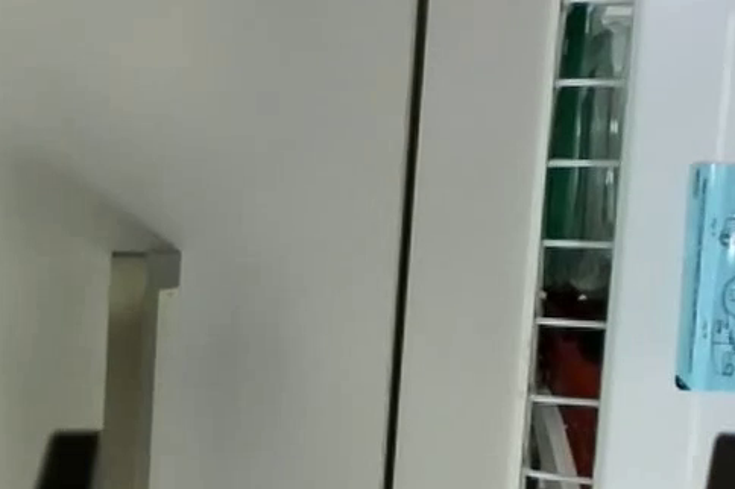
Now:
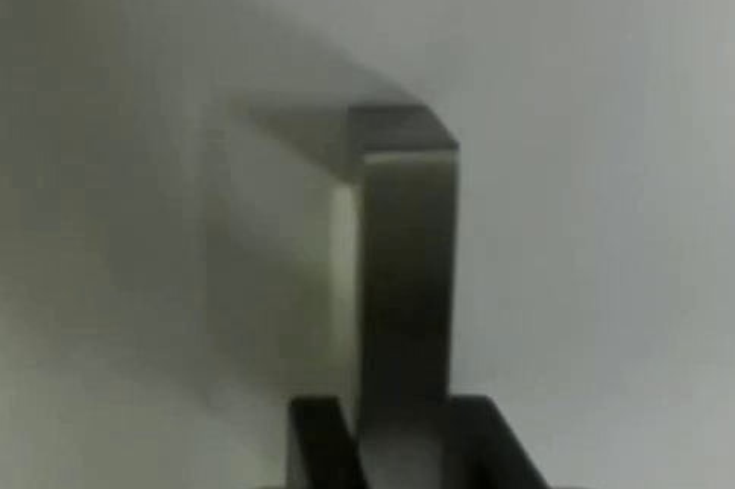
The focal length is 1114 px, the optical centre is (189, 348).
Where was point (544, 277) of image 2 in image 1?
[244, 342]
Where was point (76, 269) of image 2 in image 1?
[34, 319]
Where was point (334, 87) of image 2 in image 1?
[152, 244]
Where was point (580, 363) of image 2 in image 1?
[263, 389]
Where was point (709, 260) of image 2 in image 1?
[319, 340]
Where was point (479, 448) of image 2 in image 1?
on the gripper
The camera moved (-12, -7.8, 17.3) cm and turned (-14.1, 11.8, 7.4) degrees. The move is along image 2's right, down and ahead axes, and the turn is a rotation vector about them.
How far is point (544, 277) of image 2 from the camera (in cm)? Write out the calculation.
Same point in image 1: (244, 342)
Lens distortion: small
Without the rotation = (244, 342) rotated by (14.1, -11.8, -7.4) degrees = (-9, 68)
Shift in x = -9 - 544 = -553 px
Pixels from centre = -9 - 189 = -198 px
Depth = (focal length * move right - pixels from centre * move ahead) / shift = (1114 * (-12) - (-198) * 17.3) / (-553) = (-13368 - (-3425.4)) / (-553) = -9942.6 / (-553) = 18.0 cm
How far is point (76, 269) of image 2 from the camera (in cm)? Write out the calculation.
Same point in image 1: (34, 319)
Lens distortion: small
Without the rotation = (34, 319) rotated by (14.1, -11.8, -7.4) degrees = (-243, 66)
Shift in x = -243 - 76 = -319 px
Pixels from centre = -243 - 189 = -432 px
Depth = (focal length * move right - pixels from centre * move ahead) / shift = (1114 * (-12) - (-432) * 17.3) / (-319) = (-13368 - (-7473.6)) / (-319) = -5894.4 / (-319) = 18.5 cm
